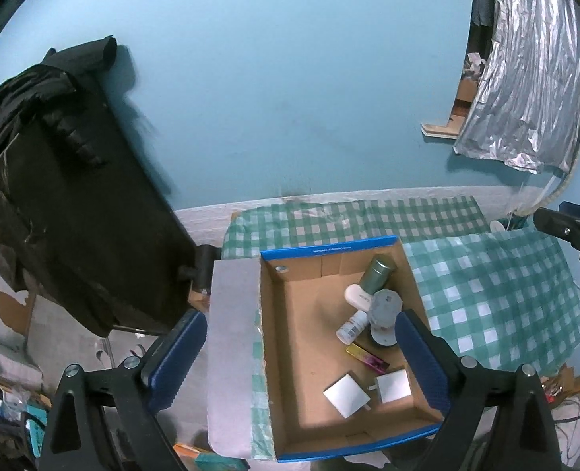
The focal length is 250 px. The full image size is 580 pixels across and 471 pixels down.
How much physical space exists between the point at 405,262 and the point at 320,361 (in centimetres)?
21.4

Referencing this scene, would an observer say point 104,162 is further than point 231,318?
Yes

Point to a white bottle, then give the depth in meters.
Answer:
[351,326], 0.368 meters

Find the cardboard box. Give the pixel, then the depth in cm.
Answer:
(301, 355), 37.7 cm

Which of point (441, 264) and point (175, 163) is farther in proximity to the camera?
point (175, 163)

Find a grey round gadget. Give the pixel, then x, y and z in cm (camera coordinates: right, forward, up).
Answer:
(385, 312), at (15.3, 35.9, -12.4)

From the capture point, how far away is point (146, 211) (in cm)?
79.5

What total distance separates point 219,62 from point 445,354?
0.73 meters

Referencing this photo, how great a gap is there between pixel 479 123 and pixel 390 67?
38.3 cm

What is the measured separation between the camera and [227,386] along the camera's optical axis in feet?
1.16

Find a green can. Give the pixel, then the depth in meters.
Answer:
(376, 275), 0.382 meters

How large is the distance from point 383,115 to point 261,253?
62.0 cm

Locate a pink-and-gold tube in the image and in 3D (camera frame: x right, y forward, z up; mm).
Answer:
(367, 360), at (127, 351, -207)

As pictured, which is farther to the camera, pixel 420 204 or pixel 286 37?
pixel 420 204

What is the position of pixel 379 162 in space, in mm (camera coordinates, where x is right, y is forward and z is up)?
(332, 844, 277)

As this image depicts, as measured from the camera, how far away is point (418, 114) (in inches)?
26.12

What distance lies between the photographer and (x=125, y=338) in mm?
1086

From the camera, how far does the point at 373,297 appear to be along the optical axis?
0.39 meters

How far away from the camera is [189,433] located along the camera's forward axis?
792 mm

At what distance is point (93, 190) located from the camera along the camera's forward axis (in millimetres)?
511

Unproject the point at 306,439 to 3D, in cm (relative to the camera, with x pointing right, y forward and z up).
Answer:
(2.2, 28.8, -32.6)

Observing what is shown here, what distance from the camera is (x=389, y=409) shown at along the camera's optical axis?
0.30 metres
